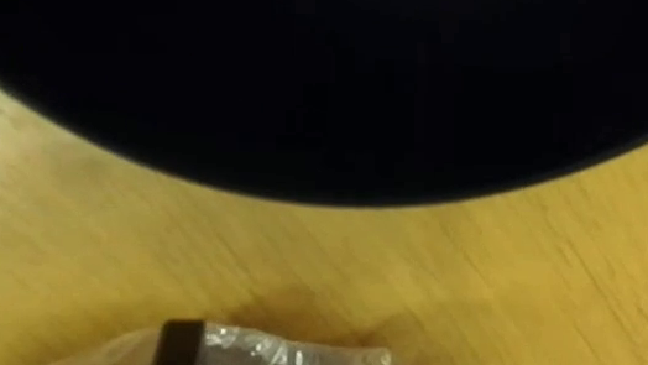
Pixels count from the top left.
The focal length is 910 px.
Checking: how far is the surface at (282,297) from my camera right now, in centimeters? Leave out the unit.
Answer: 22.9
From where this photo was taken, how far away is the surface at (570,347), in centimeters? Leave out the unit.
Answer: 25.2
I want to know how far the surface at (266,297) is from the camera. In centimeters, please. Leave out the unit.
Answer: 22.9
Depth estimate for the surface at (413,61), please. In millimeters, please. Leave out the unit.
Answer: 163
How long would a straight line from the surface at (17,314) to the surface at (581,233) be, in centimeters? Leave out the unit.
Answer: 14.3
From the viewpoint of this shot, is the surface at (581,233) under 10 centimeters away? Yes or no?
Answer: No.
